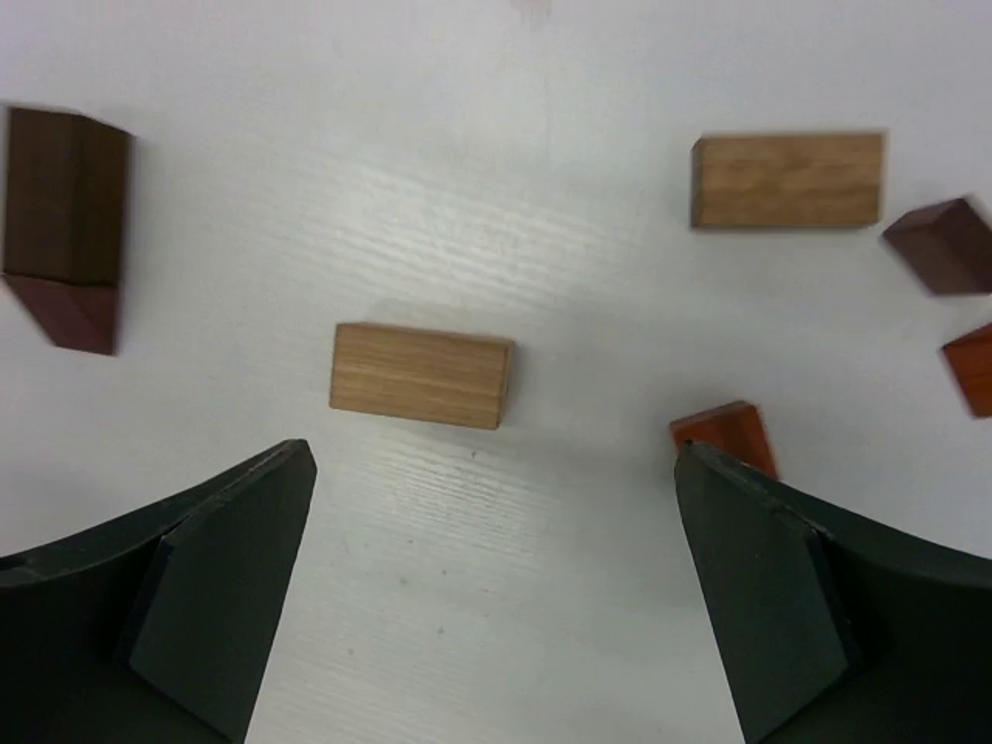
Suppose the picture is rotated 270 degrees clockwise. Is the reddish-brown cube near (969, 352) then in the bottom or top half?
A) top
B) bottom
A) top

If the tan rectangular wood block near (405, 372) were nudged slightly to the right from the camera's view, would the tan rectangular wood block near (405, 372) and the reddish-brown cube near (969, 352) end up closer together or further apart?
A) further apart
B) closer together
B) closer together

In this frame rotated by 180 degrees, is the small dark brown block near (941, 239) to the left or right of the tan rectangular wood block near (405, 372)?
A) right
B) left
B) left

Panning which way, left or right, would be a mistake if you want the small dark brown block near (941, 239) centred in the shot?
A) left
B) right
A) left

